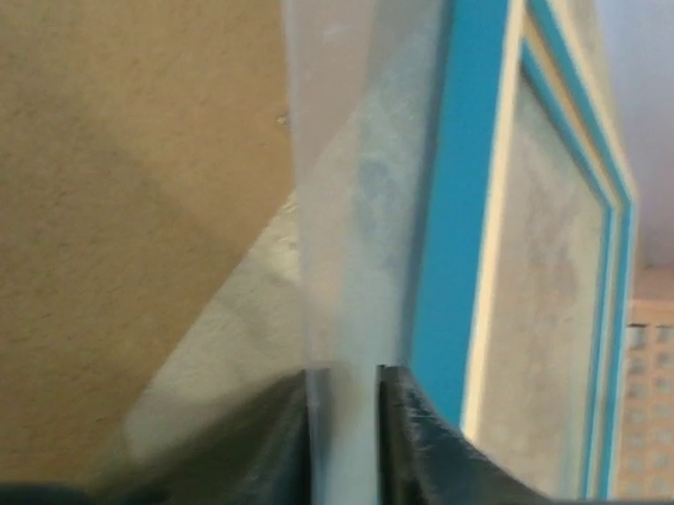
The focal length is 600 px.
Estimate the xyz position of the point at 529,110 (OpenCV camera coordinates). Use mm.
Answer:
(95, -69, 290)

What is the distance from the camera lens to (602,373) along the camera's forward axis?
43.6 cm

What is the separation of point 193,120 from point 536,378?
0.258 meters

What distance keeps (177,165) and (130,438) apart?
0.166ft

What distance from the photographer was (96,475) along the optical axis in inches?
4.07

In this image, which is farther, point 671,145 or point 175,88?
point 671,145

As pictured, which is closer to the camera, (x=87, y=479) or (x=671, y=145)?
(x=87, y=479)

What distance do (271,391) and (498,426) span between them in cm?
16.5

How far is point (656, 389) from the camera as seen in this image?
45.2 centimetres

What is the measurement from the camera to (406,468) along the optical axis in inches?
3.24

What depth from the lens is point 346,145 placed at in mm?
161

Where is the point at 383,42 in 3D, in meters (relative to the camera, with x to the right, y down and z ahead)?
(0.014, -0.060, 0.174)

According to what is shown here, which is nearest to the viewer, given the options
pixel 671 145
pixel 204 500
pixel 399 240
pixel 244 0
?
pixel 204 500

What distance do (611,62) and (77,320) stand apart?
484 millimetres

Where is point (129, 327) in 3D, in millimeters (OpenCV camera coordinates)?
(-36, 13, 107)

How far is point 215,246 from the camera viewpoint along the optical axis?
12.4 cm

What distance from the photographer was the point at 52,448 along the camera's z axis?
0.096m

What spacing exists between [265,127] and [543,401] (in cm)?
25.9

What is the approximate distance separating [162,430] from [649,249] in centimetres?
69.5

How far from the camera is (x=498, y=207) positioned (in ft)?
0.598

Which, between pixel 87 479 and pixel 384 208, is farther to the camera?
pixel 384 208

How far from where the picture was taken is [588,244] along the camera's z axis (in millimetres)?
408

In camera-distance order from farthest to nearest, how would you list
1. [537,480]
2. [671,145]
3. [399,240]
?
[671,145] → [537,480] → [399,240]
